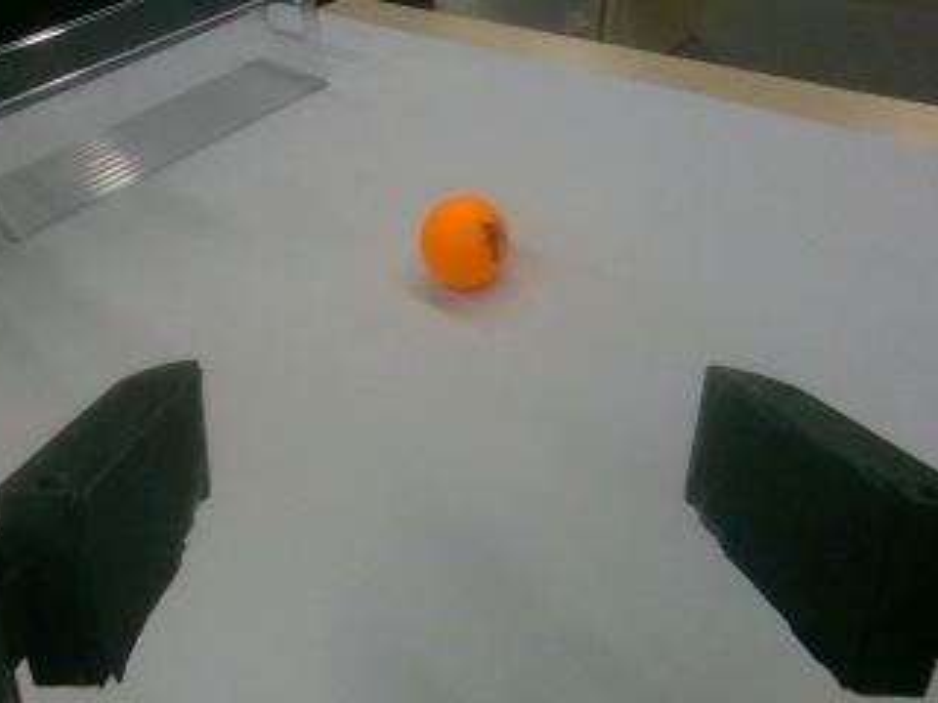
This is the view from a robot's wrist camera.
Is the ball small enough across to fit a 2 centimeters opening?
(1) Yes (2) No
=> 2
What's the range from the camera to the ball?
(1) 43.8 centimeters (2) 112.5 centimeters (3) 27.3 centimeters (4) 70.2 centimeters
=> 3
